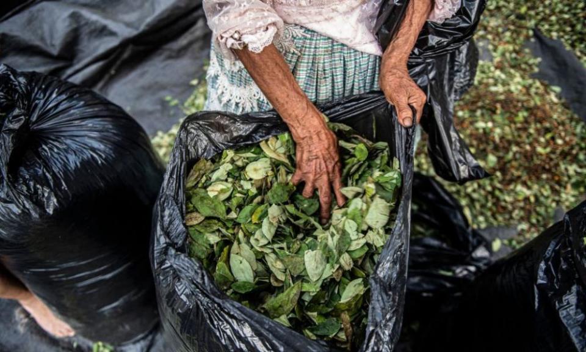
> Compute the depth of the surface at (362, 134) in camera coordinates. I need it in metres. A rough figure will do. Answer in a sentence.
The surface at (362, 134) lies at roughly 1.5m from the camera.
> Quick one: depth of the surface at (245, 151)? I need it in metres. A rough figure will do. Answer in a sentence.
In camera coordinates, the surface at (245, 151) has a depth of 1.4m.
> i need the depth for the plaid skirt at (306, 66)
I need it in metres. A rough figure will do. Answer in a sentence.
The plaid skirt at (306, 66) sits 1.4m from the camera.
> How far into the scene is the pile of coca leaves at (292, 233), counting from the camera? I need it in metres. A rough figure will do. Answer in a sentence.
The pile of coca leaves at (292, 233) sits 1.3m from the camera.
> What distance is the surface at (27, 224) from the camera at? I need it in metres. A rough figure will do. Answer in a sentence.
The distance between the camera and the surface at (27, 224) comes out to 1.3m.
